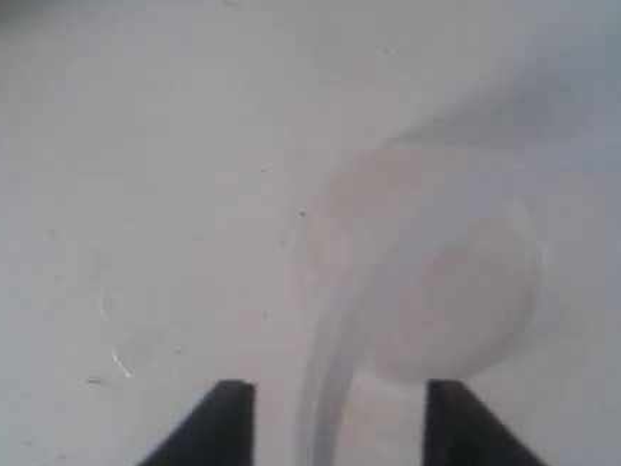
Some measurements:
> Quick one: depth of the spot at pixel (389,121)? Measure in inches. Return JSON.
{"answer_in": 9.2}
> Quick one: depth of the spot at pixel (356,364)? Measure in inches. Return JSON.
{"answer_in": 9.6}
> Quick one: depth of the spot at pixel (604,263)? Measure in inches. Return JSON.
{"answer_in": 9.7}
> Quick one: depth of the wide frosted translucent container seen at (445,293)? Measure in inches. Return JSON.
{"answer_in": 9.6}
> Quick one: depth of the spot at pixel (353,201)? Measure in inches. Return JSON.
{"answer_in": 9.3}
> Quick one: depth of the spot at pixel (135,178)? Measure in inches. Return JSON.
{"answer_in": 9.1}
